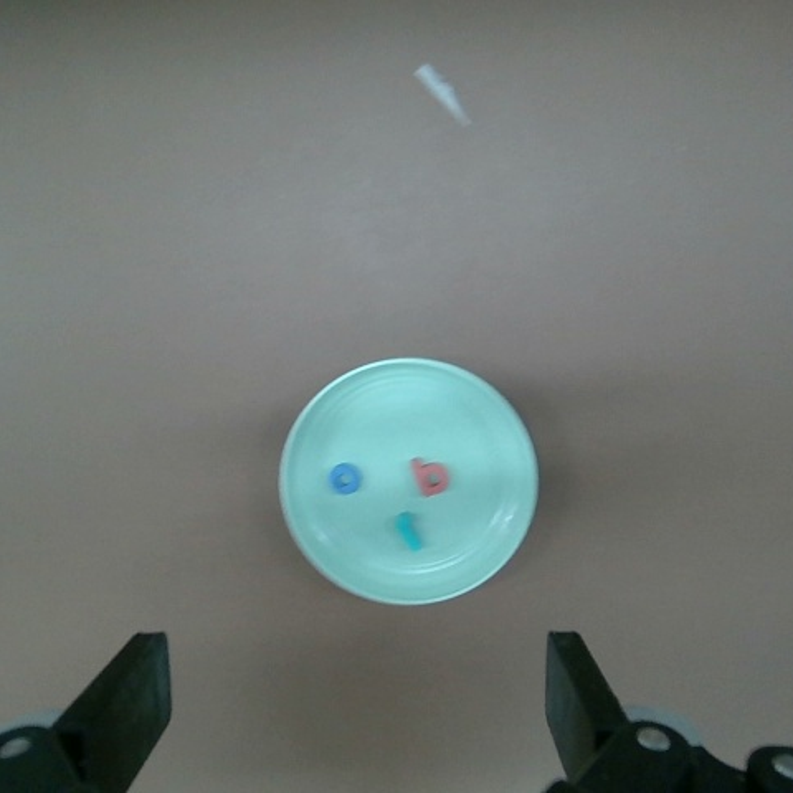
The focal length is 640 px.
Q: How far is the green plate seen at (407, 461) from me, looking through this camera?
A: Around 0.514 m.
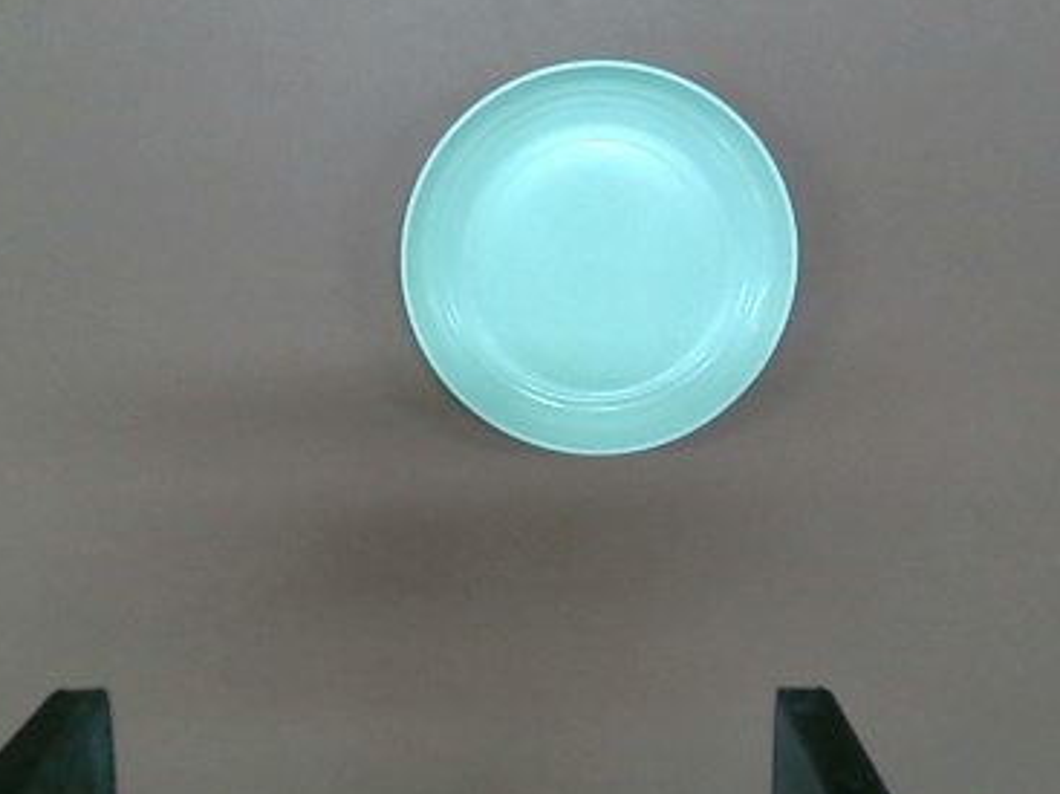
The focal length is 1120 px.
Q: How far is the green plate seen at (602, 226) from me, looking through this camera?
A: Around 0.574 m.
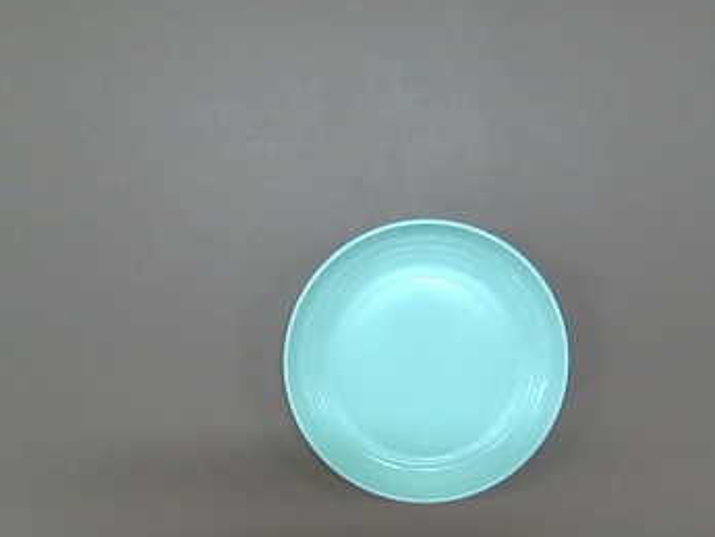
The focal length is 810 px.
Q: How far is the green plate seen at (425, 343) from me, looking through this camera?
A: Around 0.575 m.
